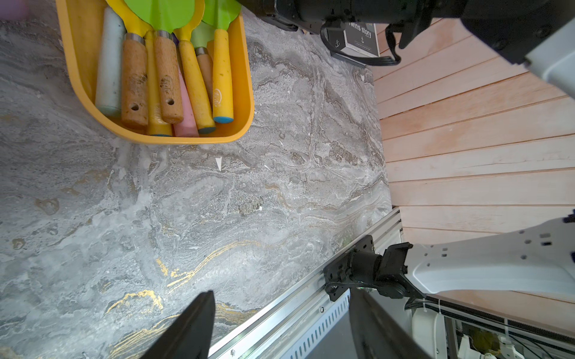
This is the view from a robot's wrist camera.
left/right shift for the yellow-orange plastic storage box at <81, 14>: left 19.8 cm
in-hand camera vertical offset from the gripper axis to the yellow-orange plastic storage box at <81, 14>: up 13.9 cm
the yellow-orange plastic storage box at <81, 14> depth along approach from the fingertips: 18.5 cm
